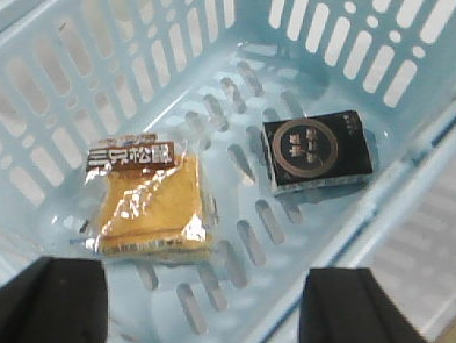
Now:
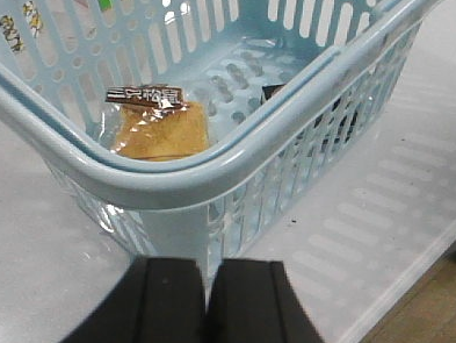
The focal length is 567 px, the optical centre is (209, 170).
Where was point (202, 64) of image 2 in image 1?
[193, 79]
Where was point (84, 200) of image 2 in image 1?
hidden
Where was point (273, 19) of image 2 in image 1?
[275, 25]
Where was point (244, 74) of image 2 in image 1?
[240, 93]
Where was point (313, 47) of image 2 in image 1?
[322, 65]
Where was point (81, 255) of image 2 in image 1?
hidden
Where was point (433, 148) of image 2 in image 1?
[448, 190]
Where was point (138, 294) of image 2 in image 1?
on the gripper
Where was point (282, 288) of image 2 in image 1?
on the gripper
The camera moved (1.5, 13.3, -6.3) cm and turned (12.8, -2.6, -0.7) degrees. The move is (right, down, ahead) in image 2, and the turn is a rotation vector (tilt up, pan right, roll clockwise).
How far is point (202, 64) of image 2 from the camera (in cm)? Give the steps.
Match in image 1: (193, 79)
Lens distortion: small
With the camera's turn undone = (193, 79) rotated by (-12.8, 2.6, 0.7) degrees = (219, 206)
Parallax in y = 206 - 64 = 142 px
Pixels from centre = 206 - 170 = 36 px
Depth = (focal length * move down - pixels from centre * move ahead) / parallax = (567 * 13.3 - 36 * (-6.3)) / 142 = (7541.1 - (-226.8)) / 142 = 7767.9 / 142 = 54.7 cm
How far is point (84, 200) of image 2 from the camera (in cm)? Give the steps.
Match in image 1: hidden, so can't triangulate
Depth by eye ~ 42.2 cm
